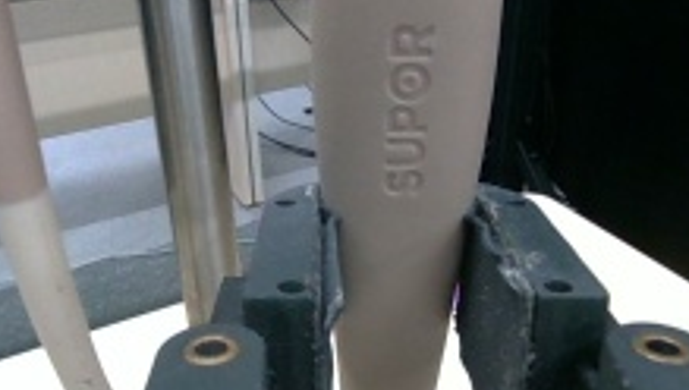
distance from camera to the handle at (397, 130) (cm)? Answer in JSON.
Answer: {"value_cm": 9}
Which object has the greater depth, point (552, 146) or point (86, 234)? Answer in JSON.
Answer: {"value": "point (86, 234)"}
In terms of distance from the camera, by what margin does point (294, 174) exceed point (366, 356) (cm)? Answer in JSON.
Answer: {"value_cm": 203}
